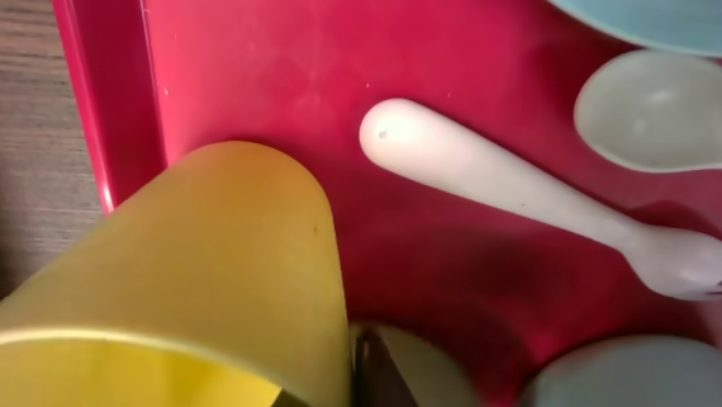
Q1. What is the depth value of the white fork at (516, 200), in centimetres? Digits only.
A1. 13.7

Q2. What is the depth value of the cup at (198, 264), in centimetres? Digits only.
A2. 6.3

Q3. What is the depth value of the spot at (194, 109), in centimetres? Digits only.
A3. 12.6

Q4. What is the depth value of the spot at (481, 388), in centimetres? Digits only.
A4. 19.2

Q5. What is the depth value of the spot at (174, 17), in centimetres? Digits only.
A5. 11.3

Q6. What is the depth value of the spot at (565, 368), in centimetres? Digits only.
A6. 16.9

